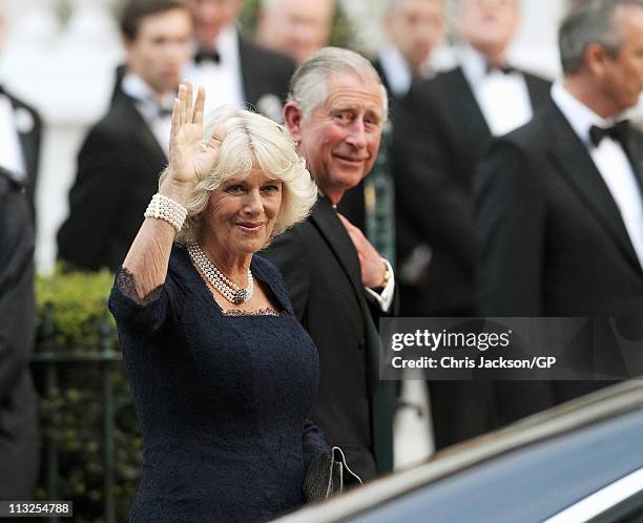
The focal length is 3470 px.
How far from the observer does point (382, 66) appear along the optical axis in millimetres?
19234

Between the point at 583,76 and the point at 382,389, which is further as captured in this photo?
the point at 583,76

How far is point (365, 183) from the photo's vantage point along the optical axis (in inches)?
594

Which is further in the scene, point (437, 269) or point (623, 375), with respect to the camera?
point (437, 269)

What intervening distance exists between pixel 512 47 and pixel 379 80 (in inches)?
856

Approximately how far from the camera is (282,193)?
847 centimetres

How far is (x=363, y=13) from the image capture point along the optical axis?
3375 centimetres

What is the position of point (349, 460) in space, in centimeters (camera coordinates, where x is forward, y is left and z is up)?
(927, -7, -53)

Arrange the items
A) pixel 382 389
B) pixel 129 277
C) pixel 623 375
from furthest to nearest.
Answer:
1. pixel 623 375
2. pixel 382 389
3. pixel 129 277

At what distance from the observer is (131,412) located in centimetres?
1327

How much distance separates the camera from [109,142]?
15.6m

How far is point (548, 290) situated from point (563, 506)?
20.2 ft

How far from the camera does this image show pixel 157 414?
791cm

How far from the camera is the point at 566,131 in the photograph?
12.4 metres

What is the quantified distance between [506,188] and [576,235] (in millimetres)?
398

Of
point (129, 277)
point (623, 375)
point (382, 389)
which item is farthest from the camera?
point (623, 375)

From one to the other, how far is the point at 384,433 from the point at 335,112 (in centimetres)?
94

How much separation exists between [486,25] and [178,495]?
10.9m

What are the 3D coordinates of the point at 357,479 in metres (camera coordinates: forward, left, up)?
(8.26, -0.09, -0.52)

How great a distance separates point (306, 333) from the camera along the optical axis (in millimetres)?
8516

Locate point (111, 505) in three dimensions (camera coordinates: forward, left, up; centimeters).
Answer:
(1306, 79, -92)

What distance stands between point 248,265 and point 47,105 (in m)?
26.5

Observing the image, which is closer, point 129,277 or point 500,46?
point 129,277
